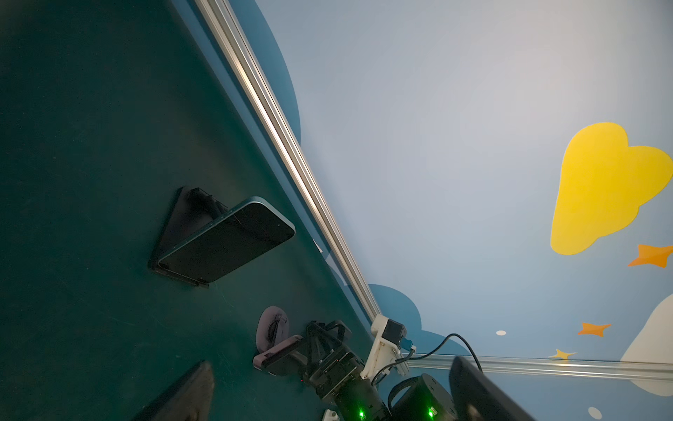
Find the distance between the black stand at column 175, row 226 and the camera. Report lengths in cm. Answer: 29.1 centimeters
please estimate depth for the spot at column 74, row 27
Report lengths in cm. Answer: 24.4 centimeters
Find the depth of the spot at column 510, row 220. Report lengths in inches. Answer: 18.1 inches
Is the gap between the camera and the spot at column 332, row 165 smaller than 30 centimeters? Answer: nope
